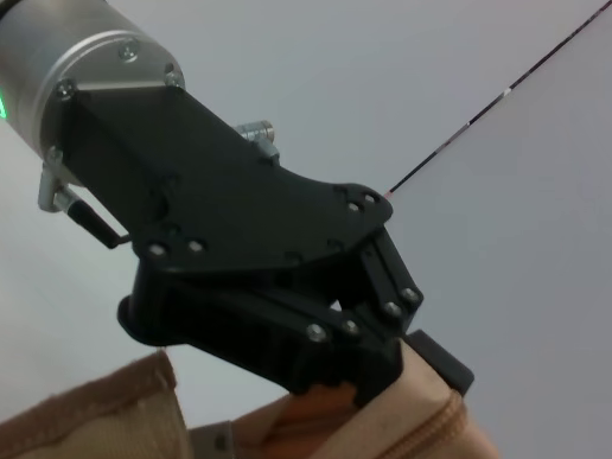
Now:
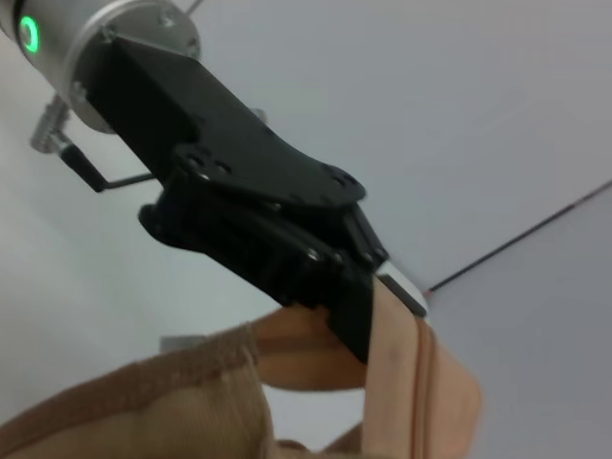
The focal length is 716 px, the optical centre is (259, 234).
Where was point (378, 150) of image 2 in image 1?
[252, 122]
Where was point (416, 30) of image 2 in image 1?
[270, 1]
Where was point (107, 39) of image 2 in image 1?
moved
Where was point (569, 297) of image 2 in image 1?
[441, 236]
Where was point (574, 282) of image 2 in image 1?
[443, 223]
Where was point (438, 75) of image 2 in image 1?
[296, 43]
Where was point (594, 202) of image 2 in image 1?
[453, 148]
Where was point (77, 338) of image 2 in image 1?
out of view
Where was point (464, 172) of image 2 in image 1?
[334, 134]
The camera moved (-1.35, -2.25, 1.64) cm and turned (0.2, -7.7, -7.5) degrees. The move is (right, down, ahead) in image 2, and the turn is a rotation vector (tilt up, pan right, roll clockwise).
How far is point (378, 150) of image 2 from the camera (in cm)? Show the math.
Match in image 1: (252, 122)
Lens distortion: small
With the camera's turn undone = (252, 122) rotated by (-0.2, 7.7, 7.5) degrees = (363, 130)
Parallax in y = 130 - 150 = -20 px
Pixels from centre = 130 - 234 = -104 px
Depth = (focal length × move down - pixels from centre × move ahead) / parallax = (716 × (-2.25) - (-104) × 1.64) / (-20) = (-1611 - (-170.56)) / (-20) = -1440.44 / (-20) = 72.0 cm
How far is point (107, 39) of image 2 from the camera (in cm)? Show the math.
Match in image 1: it moved, so can't triangulate
Estimated depth ≈ 23.4 cm
